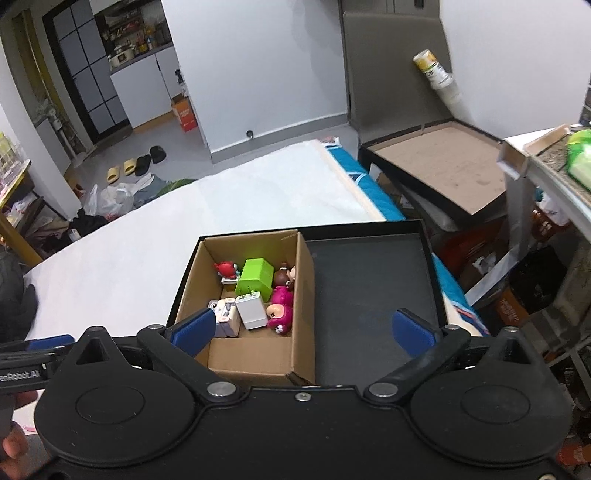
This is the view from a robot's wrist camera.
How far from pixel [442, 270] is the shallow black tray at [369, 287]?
About 0.133m
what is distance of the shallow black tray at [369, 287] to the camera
About 0.414m
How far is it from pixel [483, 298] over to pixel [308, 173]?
About 0.573m
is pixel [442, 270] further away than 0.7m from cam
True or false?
False
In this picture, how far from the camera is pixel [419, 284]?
About 0.402m
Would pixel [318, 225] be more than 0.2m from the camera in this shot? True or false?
True
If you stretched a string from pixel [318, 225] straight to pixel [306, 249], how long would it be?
About 0.134m
